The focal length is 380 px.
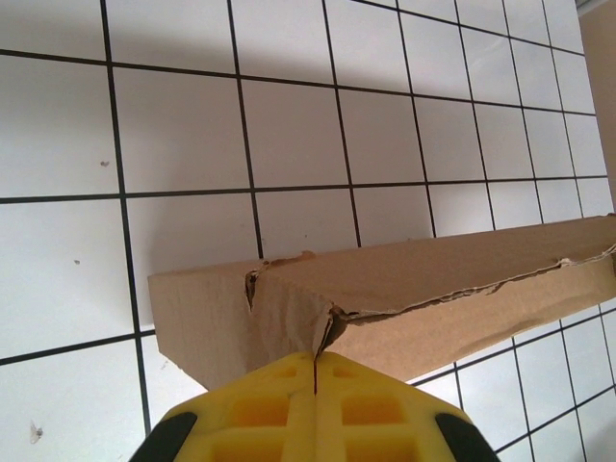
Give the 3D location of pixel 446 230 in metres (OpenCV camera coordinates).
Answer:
(0.154, -0.003, 0.418)

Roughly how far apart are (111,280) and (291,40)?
0.262 m

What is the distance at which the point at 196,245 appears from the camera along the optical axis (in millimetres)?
294

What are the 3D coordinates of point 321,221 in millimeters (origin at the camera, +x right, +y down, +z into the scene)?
(14, -10, 347)

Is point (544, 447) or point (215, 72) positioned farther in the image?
point (544, 447)

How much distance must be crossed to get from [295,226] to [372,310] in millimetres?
242

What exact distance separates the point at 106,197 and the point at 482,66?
0.466 metres

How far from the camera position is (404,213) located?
394 mm

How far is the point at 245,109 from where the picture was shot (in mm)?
326

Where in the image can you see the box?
(434,278)

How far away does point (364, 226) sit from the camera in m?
0.368

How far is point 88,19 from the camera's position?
0.909ft

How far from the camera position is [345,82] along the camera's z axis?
1.242 ft

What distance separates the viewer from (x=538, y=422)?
1.472 ft

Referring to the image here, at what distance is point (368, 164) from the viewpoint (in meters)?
0.380

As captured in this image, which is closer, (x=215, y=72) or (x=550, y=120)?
(x=215, y=72)

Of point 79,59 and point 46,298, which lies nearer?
point 46,298

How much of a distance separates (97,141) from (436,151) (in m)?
0.335
